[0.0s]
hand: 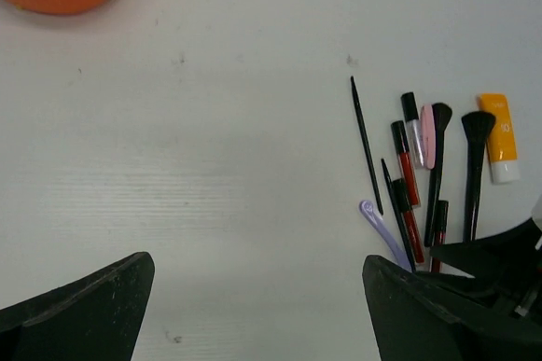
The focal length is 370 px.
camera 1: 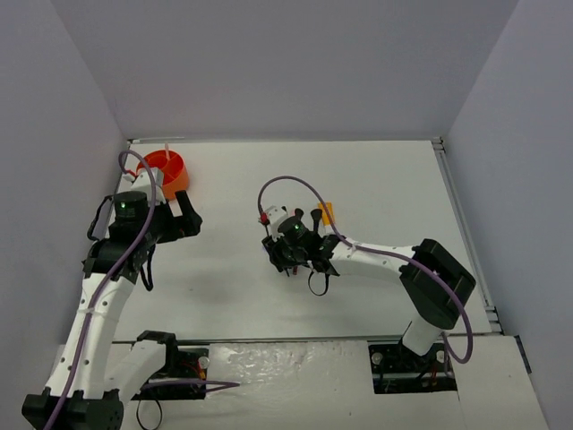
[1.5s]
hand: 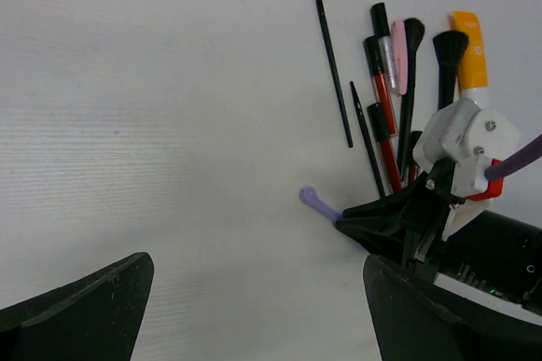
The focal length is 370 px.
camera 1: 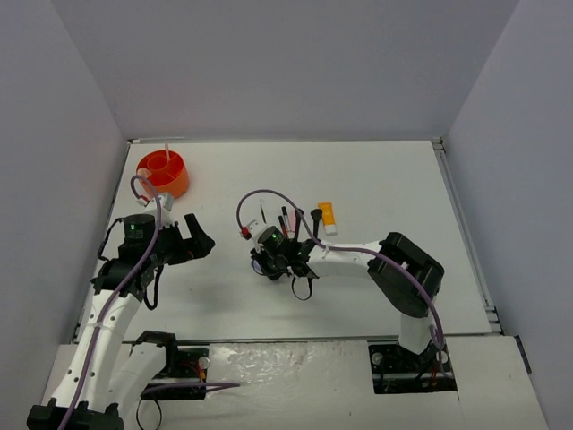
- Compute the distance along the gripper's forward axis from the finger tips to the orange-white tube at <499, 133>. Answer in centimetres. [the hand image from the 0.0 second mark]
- 28.8 cm
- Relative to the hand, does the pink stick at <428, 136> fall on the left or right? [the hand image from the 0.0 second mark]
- Right
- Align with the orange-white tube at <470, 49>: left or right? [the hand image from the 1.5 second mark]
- Right
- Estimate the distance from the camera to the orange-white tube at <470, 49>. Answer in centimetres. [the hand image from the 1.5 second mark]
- 41.2 cm
